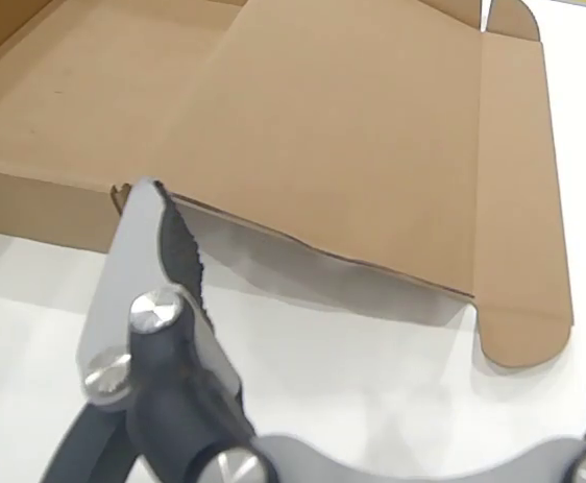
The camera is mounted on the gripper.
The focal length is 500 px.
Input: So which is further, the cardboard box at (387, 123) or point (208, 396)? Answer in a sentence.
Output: Of the pair the cardboard box at (387, 123) and point (208, 396), the one farther out is the cardboard box at (387, 123).
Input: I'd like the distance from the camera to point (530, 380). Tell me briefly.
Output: From the lens, point (530, 380) is about 275 mm away.
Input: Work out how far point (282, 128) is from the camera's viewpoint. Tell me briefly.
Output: Measured from the camera, point (282, 128) is 323 mm away.
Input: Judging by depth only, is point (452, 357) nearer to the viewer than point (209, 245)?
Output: yes
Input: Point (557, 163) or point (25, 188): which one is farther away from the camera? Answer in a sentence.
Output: From the camera's viewpoint, the farther of point (557, 163) and point (25, 188) is point (557, 163).
